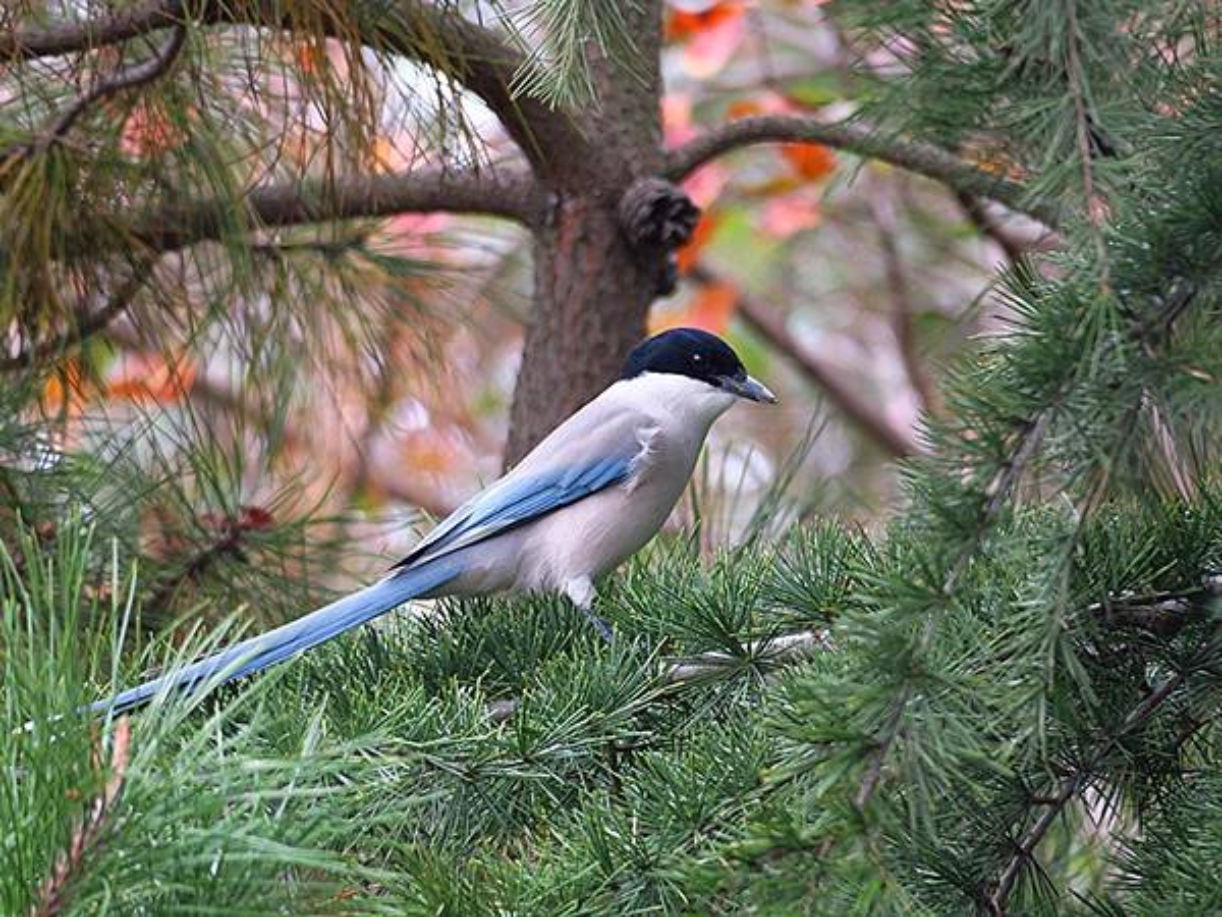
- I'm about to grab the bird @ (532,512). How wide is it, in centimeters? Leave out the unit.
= 8.7
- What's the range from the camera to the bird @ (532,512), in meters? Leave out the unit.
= 1.237
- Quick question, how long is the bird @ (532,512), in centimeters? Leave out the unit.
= 33.0
